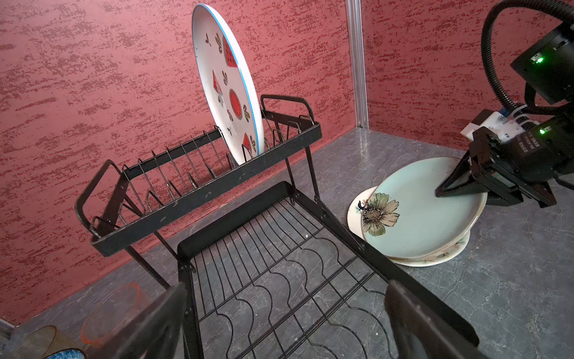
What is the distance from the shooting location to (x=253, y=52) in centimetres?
55.5

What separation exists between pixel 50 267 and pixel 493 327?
0.869 metres

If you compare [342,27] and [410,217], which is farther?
[342,27]

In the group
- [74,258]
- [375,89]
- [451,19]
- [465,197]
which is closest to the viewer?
[465,197]

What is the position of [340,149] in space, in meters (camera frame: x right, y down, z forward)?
(0.192, -0.095, 0.703)

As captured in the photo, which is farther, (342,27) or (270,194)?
(342,27)

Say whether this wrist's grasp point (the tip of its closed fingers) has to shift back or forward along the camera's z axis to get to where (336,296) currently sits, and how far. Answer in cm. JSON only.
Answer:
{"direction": "forward", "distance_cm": 21.5}

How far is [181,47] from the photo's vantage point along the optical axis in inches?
18.60

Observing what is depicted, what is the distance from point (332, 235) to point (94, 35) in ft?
1.963

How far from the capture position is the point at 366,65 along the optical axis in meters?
0.726

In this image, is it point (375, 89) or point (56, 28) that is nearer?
point (56, 28)

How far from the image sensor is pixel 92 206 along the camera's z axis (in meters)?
0.493

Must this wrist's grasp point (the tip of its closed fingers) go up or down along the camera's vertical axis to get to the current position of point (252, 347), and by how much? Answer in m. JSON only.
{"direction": "down", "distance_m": 0.172}

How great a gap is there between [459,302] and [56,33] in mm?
789

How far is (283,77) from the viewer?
0.623 metres

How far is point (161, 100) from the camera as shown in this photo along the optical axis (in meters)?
0.488

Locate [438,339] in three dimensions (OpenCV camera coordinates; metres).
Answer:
(0.048, 0.047, 0.063)

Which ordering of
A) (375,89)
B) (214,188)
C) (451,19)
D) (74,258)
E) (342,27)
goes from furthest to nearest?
(375,89)
(342,27)
(74,258)
(451,19)
(214,188)

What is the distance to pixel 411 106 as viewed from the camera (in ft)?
2.152

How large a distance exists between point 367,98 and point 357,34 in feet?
0.683

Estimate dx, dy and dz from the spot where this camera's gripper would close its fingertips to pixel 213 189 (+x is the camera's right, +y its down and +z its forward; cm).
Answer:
(-7.3, -4.0, 11.7)

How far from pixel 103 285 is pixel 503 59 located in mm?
1053

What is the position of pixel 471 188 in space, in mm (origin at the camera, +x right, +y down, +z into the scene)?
(253, 12, 273)

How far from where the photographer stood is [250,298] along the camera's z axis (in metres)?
0.344

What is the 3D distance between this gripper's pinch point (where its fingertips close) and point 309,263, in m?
0.289

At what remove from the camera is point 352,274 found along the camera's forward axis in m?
0.328

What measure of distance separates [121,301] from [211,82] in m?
0.379
